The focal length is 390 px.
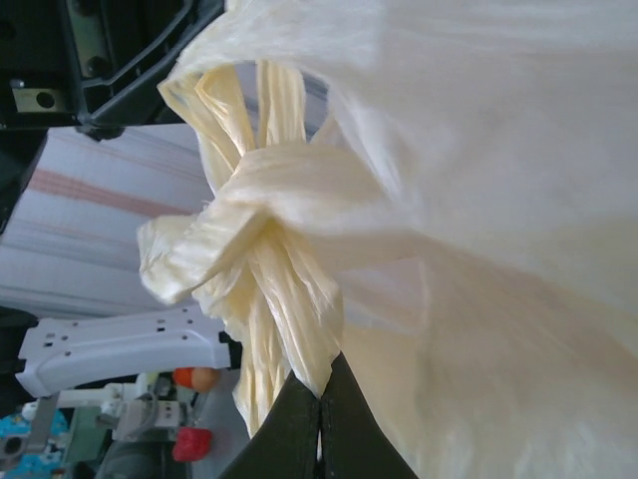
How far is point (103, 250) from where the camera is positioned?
0.67m

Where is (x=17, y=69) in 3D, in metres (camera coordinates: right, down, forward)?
(-0.108, -0.060, 0.140)

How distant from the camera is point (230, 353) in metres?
0.42

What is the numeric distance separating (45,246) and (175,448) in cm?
44.7

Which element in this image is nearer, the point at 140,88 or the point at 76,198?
the point at 140,88

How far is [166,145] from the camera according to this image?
25.14 inches

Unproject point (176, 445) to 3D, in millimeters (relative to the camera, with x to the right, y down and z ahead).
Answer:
(-272, 406, 759)

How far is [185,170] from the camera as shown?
26.22 inches

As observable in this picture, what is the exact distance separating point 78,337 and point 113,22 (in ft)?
1.16

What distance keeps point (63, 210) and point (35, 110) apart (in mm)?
559

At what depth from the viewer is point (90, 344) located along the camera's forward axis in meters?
0.39

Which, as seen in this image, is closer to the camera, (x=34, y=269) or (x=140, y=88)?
(x=140, y=88)

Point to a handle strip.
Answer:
(290, 319)

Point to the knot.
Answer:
[250,210]

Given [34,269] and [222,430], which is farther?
[222,430]

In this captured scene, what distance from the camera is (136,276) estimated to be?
0.71 metres

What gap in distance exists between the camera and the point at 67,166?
0.60 meters

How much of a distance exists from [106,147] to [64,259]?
0.21m

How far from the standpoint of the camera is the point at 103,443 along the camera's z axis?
261.7 cm
